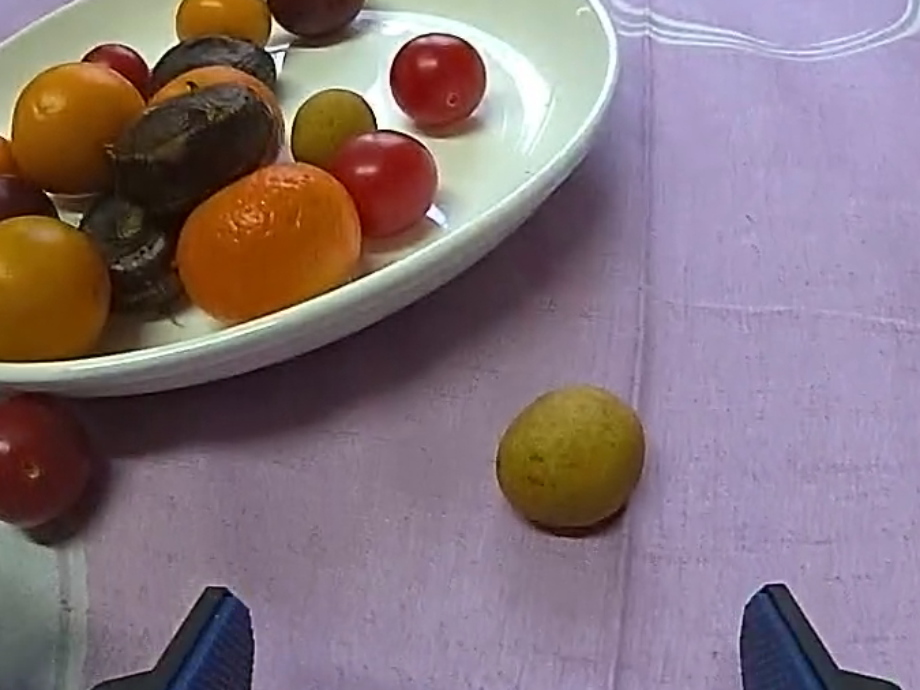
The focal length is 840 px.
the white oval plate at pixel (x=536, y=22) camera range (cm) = 27
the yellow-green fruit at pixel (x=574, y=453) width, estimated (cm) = 3
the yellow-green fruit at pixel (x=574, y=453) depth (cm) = 15
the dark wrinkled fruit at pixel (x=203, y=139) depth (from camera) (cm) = 18
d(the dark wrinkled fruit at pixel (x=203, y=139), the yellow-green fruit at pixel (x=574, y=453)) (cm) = 11
